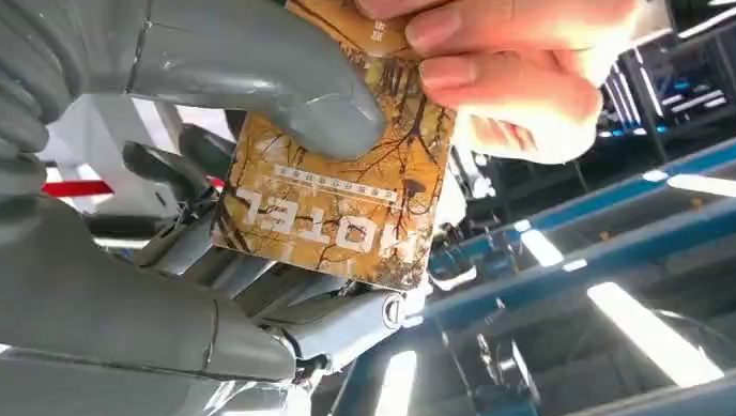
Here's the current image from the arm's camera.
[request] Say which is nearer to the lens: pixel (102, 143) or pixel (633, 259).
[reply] pixel (102, 143)
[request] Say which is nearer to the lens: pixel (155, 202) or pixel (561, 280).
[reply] pixel (155, 202)
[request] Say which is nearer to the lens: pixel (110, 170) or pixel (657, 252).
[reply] pixel (110, 170)
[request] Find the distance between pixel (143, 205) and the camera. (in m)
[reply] 1.23 metres
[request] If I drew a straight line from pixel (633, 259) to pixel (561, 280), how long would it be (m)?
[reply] 0.57 metres
